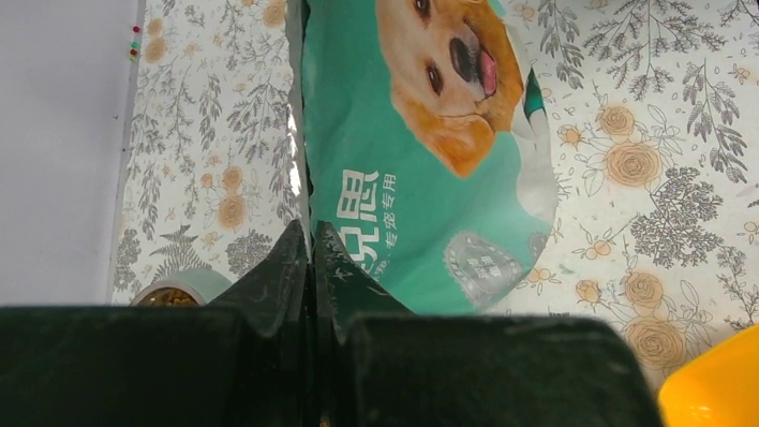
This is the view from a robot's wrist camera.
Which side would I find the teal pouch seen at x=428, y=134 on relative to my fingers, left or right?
Right
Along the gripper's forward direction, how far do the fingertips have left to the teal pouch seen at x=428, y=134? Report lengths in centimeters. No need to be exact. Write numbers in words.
Five centimetres
